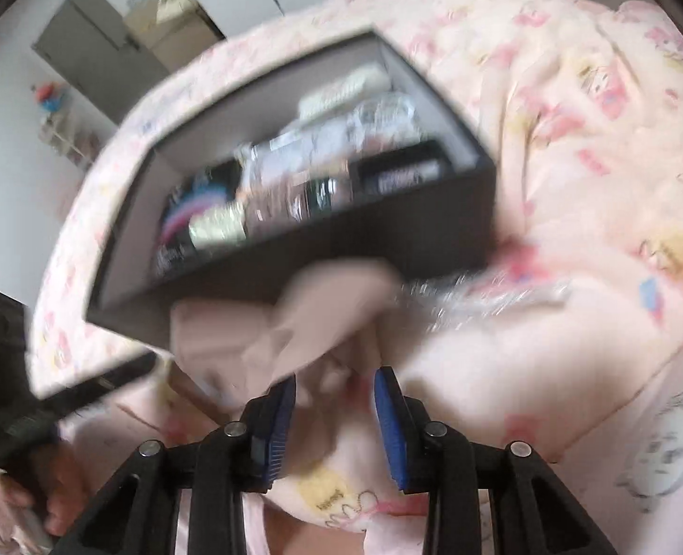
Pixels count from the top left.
How far does pixel (415, 269) lie from the point of view of this shot?
[A] 15.6cm [B] 1.5cm [C] 3.3cm [D] 7.2cm
Answer: [A] 15.6cm
What's the distance from my viewpoint to pixel (178, 313)?
[A] 7.9cm [B] 16.6cm [C] 35.0cm
Answer: [B] 16.6cm
Of pixel (200, 453) and pixel (256, 351), which has the smaller depth?
[A] pixel (256, 351) [B] pixel (200, 453)
Answer: [B] pixel (200, 453)
Straight-line distance, pixel (415, 269) to pixel (183, 409)?
[A] 14.0cm [B] 20.6cm
Answer: [B] 20.6cm
Hey, which is nearer the camera, pixel (183, 409) or pixel (456, 374)?
[A] pixel (183, 409) [B] pixel (456, 374)
Answer: [B] pixel (456, 374)
Quick check: how far is pixel (178, 313) from pixel (456, 374)?
[A] 4.0cm [B] 8.2cm [C] 16.7cm
Answer: [C] 16.7cm
